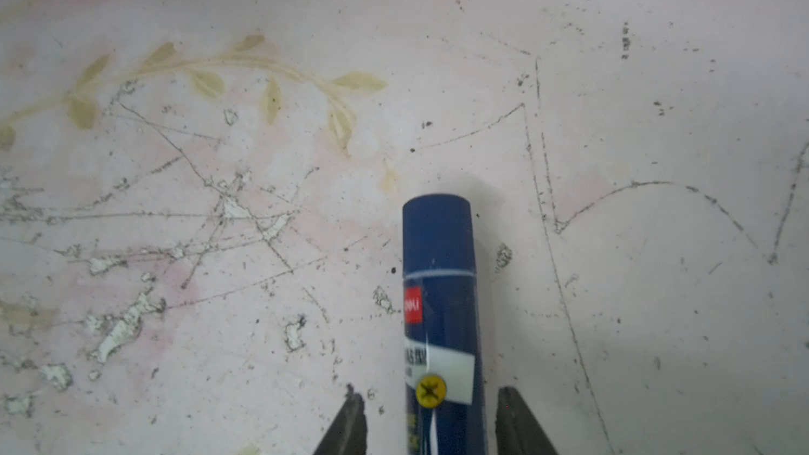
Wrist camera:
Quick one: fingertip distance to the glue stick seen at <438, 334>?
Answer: 2.2 cm
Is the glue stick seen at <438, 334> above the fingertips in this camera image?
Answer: yes
